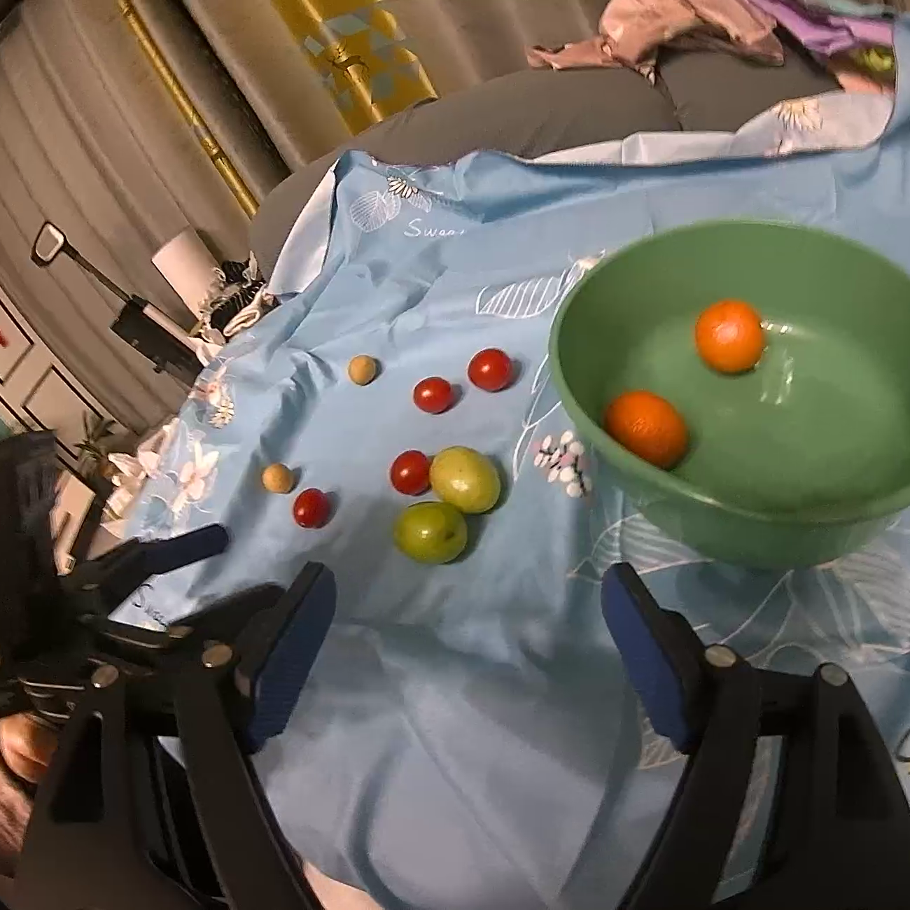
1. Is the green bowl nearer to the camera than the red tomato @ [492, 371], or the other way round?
The green bowl.
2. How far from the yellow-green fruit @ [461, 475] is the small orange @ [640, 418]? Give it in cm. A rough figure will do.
10 cm.
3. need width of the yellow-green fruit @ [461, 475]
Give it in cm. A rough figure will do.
4 cm.
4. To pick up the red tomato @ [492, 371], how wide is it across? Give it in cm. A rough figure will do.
3 cm.
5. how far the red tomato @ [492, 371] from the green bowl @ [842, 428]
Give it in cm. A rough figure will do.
23 cm.
